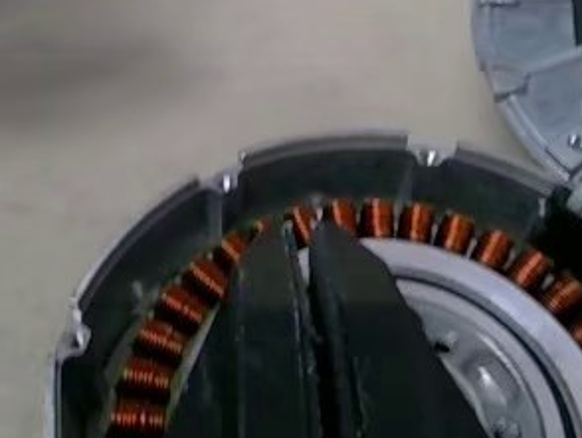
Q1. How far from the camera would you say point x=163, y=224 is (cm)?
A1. 11.9 centimetres

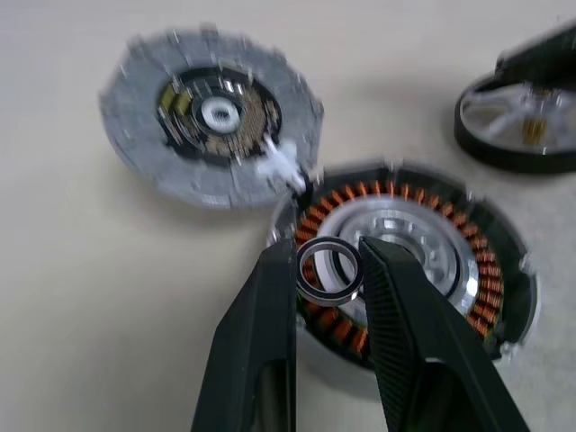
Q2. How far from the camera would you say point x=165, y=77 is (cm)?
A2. 14.4 centimetres

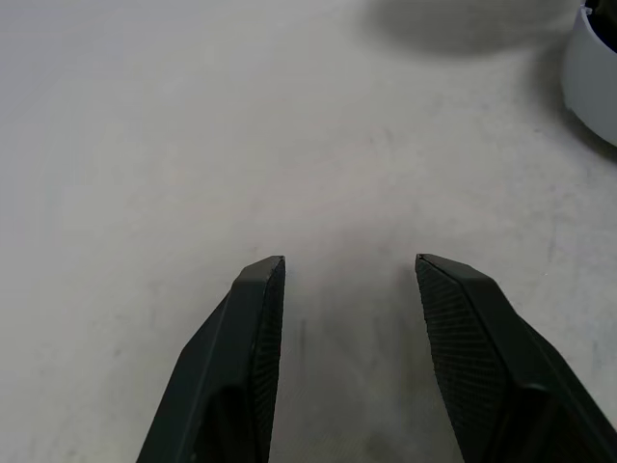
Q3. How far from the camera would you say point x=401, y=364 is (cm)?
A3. 9.5 centimetres

